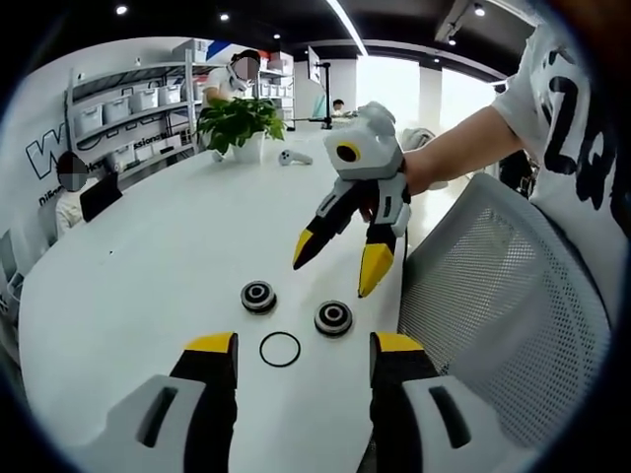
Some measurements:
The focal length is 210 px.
**Question:** Depth estimate for point x=357, y=73, please.
**Answer:** about 3744 millimeters

**Question:** From the camera, how far is point x=289, y=78?
**Answer:** about 3465 millimeters

**Question:** Depth order question: does point x=256, y=243 come after point x=368, y=326 going away from the camera? Yes or no?
**Answer:** yes

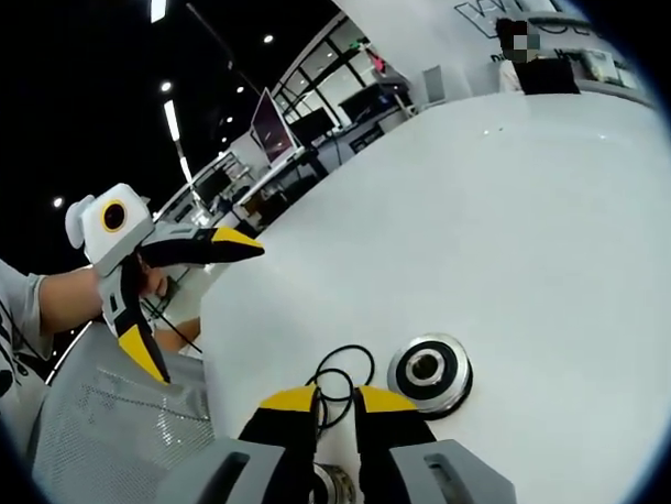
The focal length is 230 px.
**Question:** Depth estimate for point x=528, y=265, please.
**Answer:** about 113 millimeters

**Question:** From the camera, how far is point x=433, y=110?
**Answer:** about 689 millimeters

**Question:** Depth order question: does point x=523, y=175 come after point x=230, y=163 going away from the camera? Yes or no?
**Answer:** no

